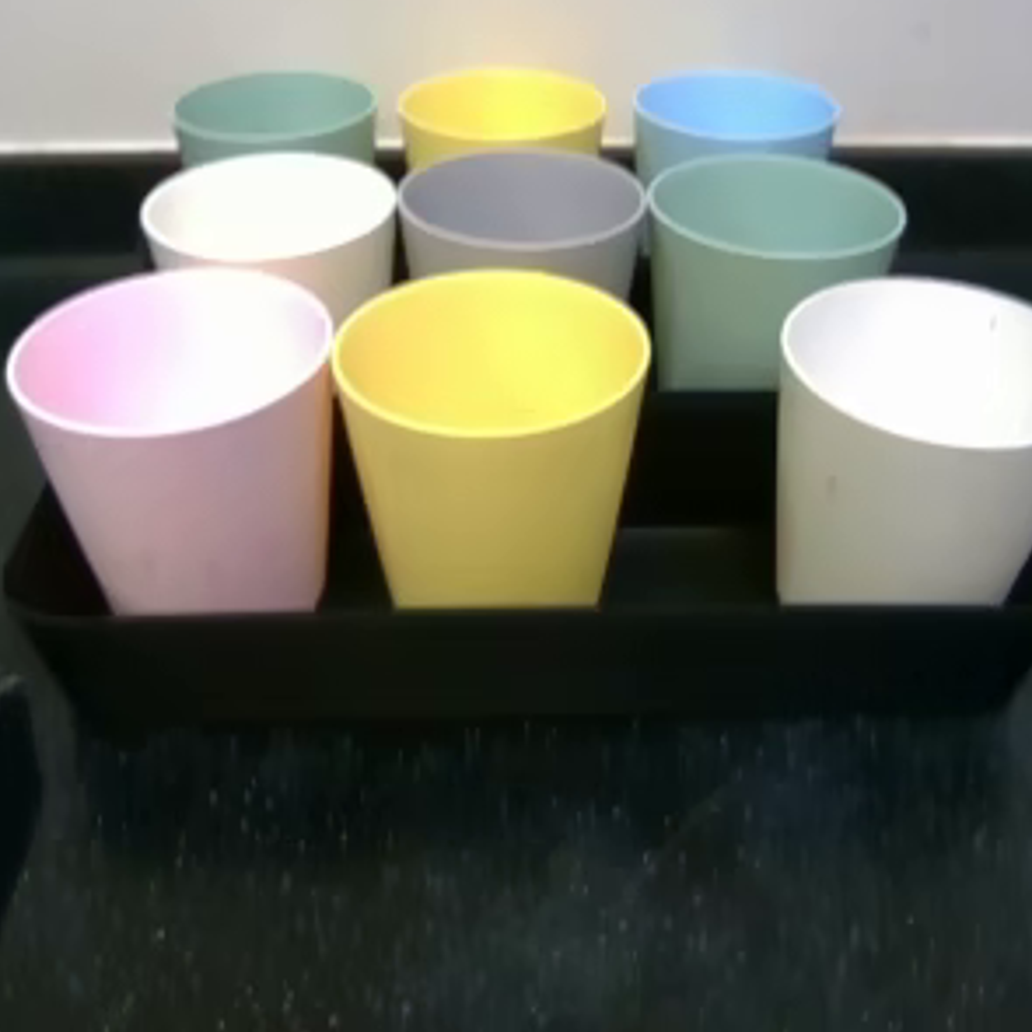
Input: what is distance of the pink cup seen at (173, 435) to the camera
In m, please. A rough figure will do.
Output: Approximately 0.24 metres.
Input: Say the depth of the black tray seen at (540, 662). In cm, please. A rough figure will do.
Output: Approximately 27 centimetres.
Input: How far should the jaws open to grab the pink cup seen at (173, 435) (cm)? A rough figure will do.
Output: Approximately 7 centimetres.
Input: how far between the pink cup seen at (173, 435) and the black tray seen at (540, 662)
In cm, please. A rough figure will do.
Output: Approximately 10 centimetres.
